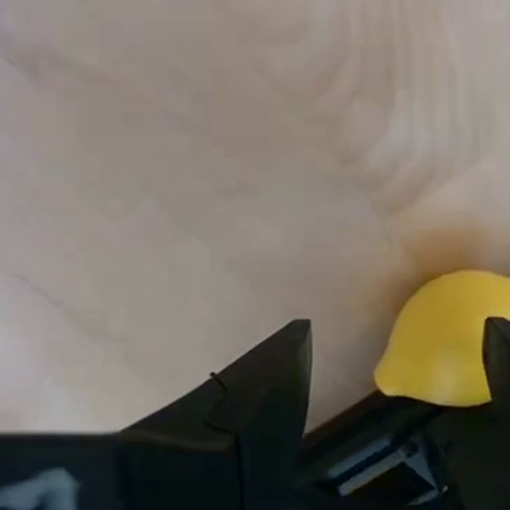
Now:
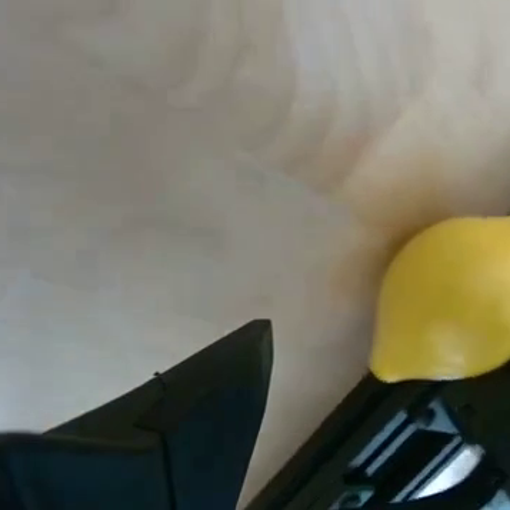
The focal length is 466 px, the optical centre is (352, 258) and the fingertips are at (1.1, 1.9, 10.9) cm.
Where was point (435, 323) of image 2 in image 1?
[438, 352]
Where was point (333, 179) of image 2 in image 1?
[392, 208]
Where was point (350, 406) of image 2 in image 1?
[348, 416]
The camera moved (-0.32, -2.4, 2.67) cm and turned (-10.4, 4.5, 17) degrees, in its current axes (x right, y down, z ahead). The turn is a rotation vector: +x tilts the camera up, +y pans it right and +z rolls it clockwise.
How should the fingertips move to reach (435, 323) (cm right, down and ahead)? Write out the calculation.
Match in image 1: (438, 352)
Lens distortion: small
Corrected for the turn = (438, 352) rotated by (10.4, -4.5, -17) degrees = (411, 244)
Disparity in y = 244 - 323 = -79 px
Pixels from centre = 244 - 258 = -14 px
Depth = (focal length × move down - pixels from centre × move ahead) / disparity = (466 × (-2.4) - (-14) × 2.67) / (-79) = (-1118.4 - (-37.38)) / (-79) = -1081.02 / (-79) = 13.7 cm
Right of the camera = (x - centre x) × depth / focal length = (435 - 352) × 13.7 / 466 = 2.4 cm
Down from the camera = (y - centre y) × depth / focal length = (323 - 258) × 13.7 / 466 = 1.9 cm
Offset = (right, down, depth) - fingertips = (2.4, 1.9, 13.7) - (1.1, 1.9, 10.9) = (1.3, 0.0, 2.8) cm
Would the fingertips close on that exact spot? no
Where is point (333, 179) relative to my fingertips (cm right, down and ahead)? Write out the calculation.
Match in image 1: (392, 208)
Lens distortion: small
Corrected for the turn = (392, 208) rotated by (10.4, -4.5, -17) degrees = (327, 117)
Disparity in y = 117 - 179 = -62 px
Pixels from centre = 117 - 258 = -141 px
Depth = (focal length × move down - pixels from centre × move ahead) / disparity = (466 × (-2.4) - (-141) × 2.67) / (-62) = (-1118.4 - (-376.47)) / (-62) = -741.93 / (-62) = 12.0 cm
Right of the camera = (x - centre x) × depth / focal length = (333 - 352) × 12.0 / 466 = -0.5 cm
Down from the camera = (y - centre y) × depth / focal length = (179 - 258) × 12.0 / 466 = -2.0 cm
Offset = (right, down, depth) - fingertips = (-0.5, -2.0, 12.0) - (1.1, 1.9, 10.9) = (-1.6, -3.9, 1.1) cm
Would the fingertips close on that exact spot? no
